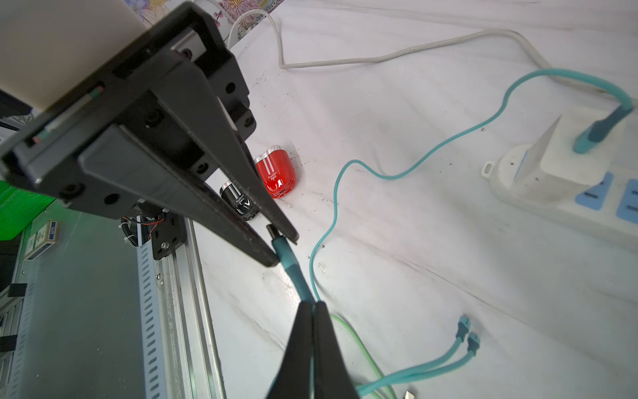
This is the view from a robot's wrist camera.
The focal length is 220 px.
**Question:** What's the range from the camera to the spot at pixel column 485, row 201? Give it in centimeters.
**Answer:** 23.6 cm

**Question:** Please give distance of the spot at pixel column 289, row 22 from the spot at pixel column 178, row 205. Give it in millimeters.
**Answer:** 512 mm

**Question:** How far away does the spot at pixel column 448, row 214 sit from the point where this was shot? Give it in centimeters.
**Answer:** 24.6 cm

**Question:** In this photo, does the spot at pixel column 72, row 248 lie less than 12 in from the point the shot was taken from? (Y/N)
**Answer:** N

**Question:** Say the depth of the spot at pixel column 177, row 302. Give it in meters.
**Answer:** 0.355 m

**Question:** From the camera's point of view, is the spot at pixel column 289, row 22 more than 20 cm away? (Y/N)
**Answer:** Y

